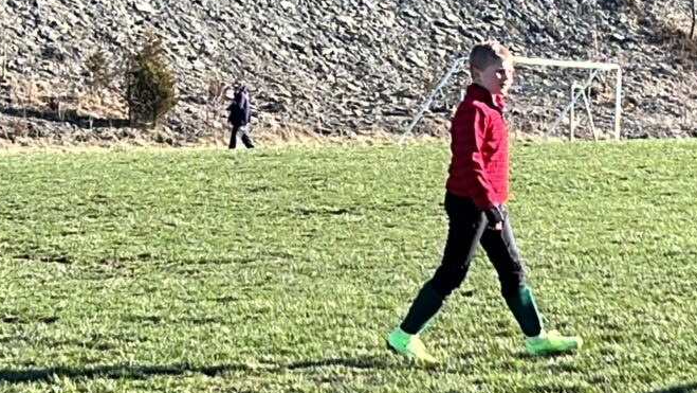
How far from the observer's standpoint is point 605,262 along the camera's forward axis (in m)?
14.1

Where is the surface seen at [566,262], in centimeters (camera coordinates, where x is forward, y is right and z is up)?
(1411, 209, -63)

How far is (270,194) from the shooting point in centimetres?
2218

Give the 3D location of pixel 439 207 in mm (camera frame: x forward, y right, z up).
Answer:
(20286, 1254, -146)

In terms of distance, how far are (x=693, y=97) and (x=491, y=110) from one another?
140ft

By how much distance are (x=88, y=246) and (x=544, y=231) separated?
17.1 feet

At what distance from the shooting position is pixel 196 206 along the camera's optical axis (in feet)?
67.7

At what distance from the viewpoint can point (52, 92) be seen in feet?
138

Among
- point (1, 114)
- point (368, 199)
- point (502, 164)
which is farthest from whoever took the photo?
point (1, 114)

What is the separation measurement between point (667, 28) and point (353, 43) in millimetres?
12693

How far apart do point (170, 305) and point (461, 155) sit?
3.85 metres

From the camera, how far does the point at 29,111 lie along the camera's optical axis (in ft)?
134

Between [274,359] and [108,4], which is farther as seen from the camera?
[108,4]

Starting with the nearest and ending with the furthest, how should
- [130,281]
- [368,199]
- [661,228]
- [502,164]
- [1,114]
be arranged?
[502,164], [130,281], [661,228], [368,199], [1,114]

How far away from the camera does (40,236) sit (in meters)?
17.1

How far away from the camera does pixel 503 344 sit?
31.1ft

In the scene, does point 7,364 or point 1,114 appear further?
point 1,114

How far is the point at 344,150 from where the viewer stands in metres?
34.0

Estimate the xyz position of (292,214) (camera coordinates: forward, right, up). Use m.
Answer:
(19.41, -0.74, -0.24)

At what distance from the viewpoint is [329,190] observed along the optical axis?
74.7ft

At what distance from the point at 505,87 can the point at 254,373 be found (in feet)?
7.34

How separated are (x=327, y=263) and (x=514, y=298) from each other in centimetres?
554
